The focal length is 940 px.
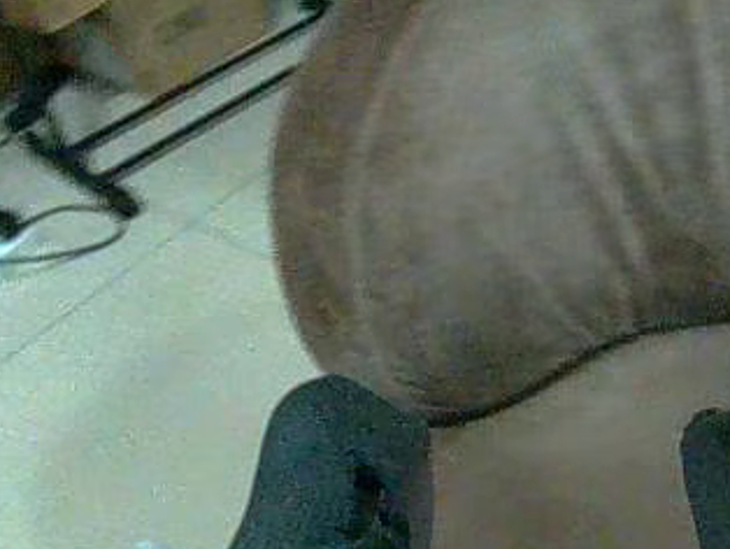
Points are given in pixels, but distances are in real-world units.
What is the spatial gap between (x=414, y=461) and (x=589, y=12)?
521mm

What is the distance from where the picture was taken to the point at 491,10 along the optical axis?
55.3 cm

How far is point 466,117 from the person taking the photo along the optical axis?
0.553 m

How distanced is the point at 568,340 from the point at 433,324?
0.353ft

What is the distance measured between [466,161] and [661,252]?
157mm

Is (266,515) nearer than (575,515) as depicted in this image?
Yes

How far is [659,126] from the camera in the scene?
58.3 cm

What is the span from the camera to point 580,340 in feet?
2.081

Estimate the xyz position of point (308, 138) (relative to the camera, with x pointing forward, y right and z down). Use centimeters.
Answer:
(56.6, -3.1, -7.8)

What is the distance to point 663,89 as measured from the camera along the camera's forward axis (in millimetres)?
577

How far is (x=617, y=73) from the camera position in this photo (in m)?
0.571

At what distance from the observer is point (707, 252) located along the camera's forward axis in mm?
615

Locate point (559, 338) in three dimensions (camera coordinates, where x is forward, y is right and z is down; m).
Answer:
(0.624, 0.131, 0.043)

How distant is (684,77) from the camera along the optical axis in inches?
22.66

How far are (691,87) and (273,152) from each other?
26.0 centimetres

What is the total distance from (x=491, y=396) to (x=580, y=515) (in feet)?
0.325

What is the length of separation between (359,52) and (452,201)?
100mm

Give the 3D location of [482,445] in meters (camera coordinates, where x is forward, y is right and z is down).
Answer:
(0.624, 0.079, 0.114)

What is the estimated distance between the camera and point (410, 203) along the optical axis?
555 millimetres
